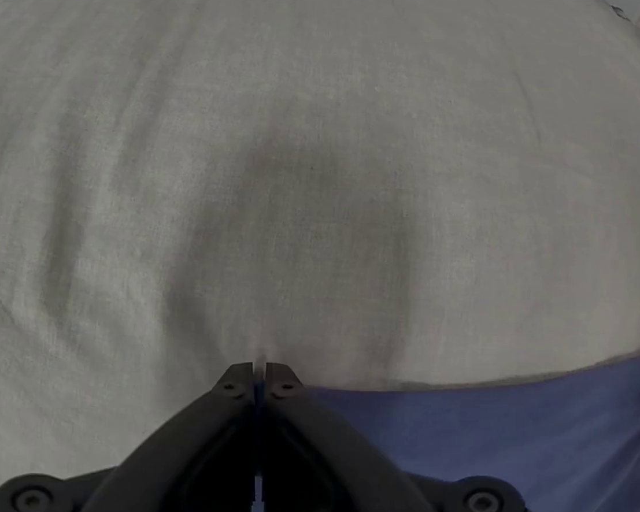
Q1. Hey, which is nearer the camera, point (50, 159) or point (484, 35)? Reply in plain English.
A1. Point (50, 159) is in front.

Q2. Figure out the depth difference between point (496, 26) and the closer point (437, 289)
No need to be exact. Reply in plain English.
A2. Around 8 centimetres deeper.

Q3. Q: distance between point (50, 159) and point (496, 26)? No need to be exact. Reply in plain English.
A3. 33 centimetres or so.

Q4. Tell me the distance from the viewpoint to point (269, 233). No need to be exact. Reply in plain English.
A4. Looks like 12 centimetres.

